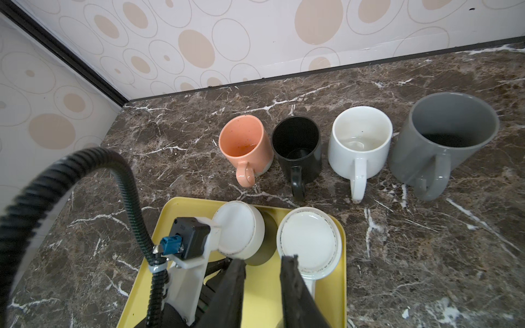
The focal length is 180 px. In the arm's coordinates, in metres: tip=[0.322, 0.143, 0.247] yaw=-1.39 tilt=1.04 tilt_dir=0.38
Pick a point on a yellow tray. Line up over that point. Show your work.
Yellow tray: at (261, 303)
Where the gripper would land: (307, 274)
Gap right in the picture ≈ -0.076 m
Gap up in the picture ≈ -0.037 m
Picture right, in the arm's axes = (cos(yaw), sin(yaw)) = (cos(-1.39), sin(-1.39)) = (0.180, -0.984)
Picture up, in the arm's axes = (-sin(yaw), cos(yaw)) = (0.984, 0.180)
Move = gap right × picture right + gap up × picture up = -0.076 × (0.180, -0.984) + (-0.037) × (0.984, 0.180) = (-0.050, 0.068) m
Goal = tip + move = (0.322, 0.143) + (-0.050, 0.068) = (0.272, 0.211) m
Distance to move = √((-0.050)² + 0.068²) = 0.084 m
Lined up before the move (within 0.02 m)? 0.084 ≥ 0.02, so no
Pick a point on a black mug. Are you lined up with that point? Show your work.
Black mug: at (296, 135)
Where the gripper would land: (307, 274)
Gap right in the picture ≈ 0.012 m, ignoring height (the point only appears left of the landing spot because of the viewpoint)
Gap up in the picture ≈ 0.210 m
Picture right, in the arm's axes = (cos(yaw), sin(yaw)) = (cos(-1.39), sin(-1.39)) = (0.180, -0.984)
Picture up, in the arm's axes = (-sin(yaw), cos(yaw)) = (0.984, 0.180)
Move = gap right × picture right + gap up × picture up = 0.012 × (0.180, -0.984) + 0.210 × (0.984, 0.180) = (0.209, 0.026) m
Goal = tip + move = (0.322, 0.143) + (0.209, 0.026) = (0.531, 0.169) m
Distance to move = √(0.209² + 0.026²) = 0.211 m
Lined up (within 0.02 m)? 0.211 ≥ 0.02, so no
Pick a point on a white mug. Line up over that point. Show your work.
White mug: at (361, 128)
Where the gripper would land: (307, 274)
Gap right in the picture ≈ 0.125 m
Gap up in the picture ≈ 0.207 m
Picture right, in the arm's axes = (cos(yaw), sin(yaw)) = (cos(-1.39), sin(-1.39)) = (0.180, -0.984)
Picture up, in the arm's axes = (-sin(yaw), cos(yaw)) = (0.984, 0.180)
Move = gap right × picture right + gap up × picture up = 0.125 × (0.180, -0.984) + 0.207 × (0.984, 0.180) = (0.226, -0.086) m
Goal = tip + move = (0.322, 0.143) + (0.226, -0.086) = (0.548, 0.057) m
Distance to move = √(0.226² + (-0.086)²) = 0.242 m
Lined up before the move (within 0.02 m)? 0.242 ≥ 0.02, so no
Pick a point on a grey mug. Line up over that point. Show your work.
Grey mug: at (451, 123)
Where the gripper would land: (307, 274)
Gap right in the picture ≈ 0.222 m
Gap up in the picture ≈ 0.162 m
Picture right, in the arm's axes = (cos(yaw), sin(yaw)) = (cos(-1.39), sin(-1.39)) = (0.180, -0.984)
Picture up, in the arm's axes = (-sin(yaw), cos(yaw)) = (0.984, 0.180)
Move = gap right × picture right + gap up × picture up = 0.222 × (0.180, -0.984) + 0.162 × (0.984, 0.180) = (0.199, -0.189) m
Goal = tip + move = (0.322, 0.143) + (0.199, -0.189) = (0.521, -0.046) m
Distance to move = √(0.199² + (-0.189)²) = 0.274 m
Lined up before the move (within 0.02 m)? 0.274 ≥ 0.02, so no
